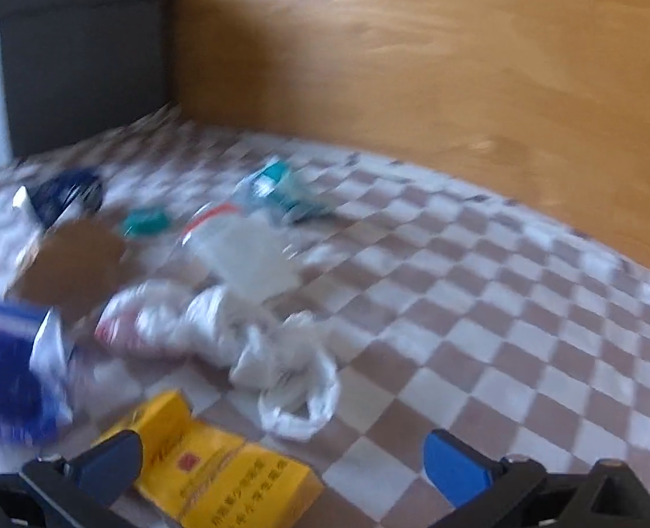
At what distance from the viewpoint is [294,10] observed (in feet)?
1.95

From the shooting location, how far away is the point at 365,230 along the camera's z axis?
18.26 inches

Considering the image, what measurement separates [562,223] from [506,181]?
0.09 meters

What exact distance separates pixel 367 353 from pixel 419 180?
33.4 centimetres

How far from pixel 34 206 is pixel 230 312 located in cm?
32.4

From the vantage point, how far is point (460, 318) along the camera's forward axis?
340 mm

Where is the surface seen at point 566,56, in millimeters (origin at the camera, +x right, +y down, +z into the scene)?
(268, -238, 389)

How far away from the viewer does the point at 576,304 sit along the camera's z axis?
37.2 cm

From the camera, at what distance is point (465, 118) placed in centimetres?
50.2

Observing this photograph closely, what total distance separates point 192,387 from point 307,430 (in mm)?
83

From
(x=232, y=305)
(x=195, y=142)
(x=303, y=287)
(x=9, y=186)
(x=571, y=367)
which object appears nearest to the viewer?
(x=232, y=305)

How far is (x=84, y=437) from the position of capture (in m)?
0.20

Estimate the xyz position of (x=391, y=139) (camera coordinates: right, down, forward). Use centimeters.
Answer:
(9.3, -17.3, 58.0)

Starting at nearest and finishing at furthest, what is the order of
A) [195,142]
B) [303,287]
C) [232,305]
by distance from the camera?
1. [232,305]
2. [303,287]
3. [195,142]

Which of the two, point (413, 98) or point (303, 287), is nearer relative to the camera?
point (303, 287)

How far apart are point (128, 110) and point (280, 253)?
0.63 metres

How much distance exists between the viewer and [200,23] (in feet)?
2.38

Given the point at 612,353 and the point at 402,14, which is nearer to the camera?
the point at 612,353

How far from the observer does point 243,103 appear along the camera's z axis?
0.73 metres

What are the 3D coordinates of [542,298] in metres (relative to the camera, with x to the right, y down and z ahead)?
(0.207, 0.026, 0.376)

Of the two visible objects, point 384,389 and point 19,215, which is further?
point 19,215

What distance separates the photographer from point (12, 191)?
1.818 feet

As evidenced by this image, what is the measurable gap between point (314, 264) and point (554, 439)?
24.9cm
